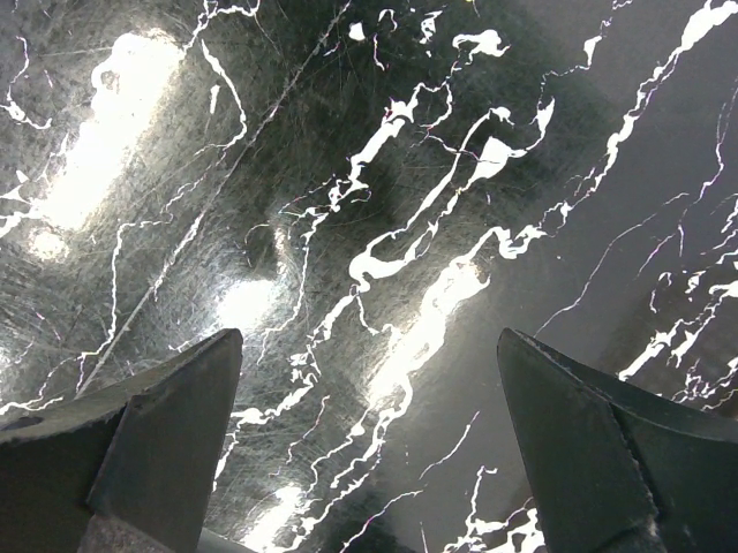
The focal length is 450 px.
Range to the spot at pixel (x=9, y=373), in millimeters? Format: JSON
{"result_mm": 214}
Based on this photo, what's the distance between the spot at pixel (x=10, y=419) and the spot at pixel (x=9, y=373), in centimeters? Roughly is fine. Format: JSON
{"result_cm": 3}
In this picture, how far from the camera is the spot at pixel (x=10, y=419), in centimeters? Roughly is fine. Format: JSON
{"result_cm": 22}
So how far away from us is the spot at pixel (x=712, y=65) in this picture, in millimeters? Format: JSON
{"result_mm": 204}
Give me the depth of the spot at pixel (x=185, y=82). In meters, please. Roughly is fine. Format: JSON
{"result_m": 0.18}
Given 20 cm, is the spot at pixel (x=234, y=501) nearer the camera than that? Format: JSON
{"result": false}
